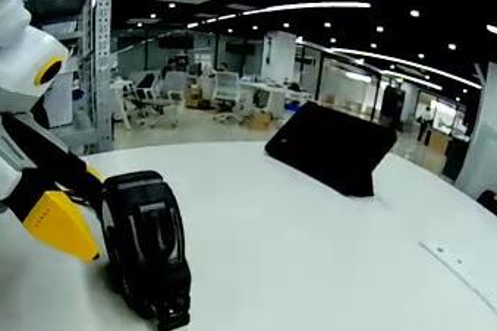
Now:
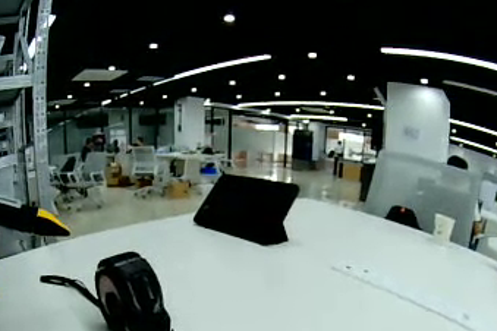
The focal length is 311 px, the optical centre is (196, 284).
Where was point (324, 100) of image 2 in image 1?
[421, 63]
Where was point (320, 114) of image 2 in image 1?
[415, 77]
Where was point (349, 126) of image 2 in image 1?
[443, 96]
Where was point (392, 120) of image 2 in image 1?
[488, 102]
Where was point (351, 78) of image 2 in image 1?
[452, 47]
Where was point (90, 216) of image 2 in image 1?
[162, 133]
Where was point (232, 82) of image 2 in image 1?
[327, 24]
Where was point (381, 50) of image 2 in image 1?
[487, 27]
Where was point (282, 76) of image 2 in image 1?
[380, 29]
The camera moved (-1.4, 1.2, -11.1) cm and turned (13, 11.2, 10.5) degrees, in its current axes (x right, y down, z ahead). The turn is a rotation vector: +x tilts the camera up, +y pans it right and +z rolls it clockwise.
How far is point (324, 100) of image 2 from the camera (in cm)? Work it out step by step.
Same point in image 1: (421, 63)
Lens distortion: too large to triangulate
Estimated depth: about 454.2 cm
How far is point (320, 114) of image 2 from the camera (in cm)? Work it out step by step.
Same point in image 1: (415, 77)
Lens distortion: too large to triangulate
Estimated depth: about 461.8 cm
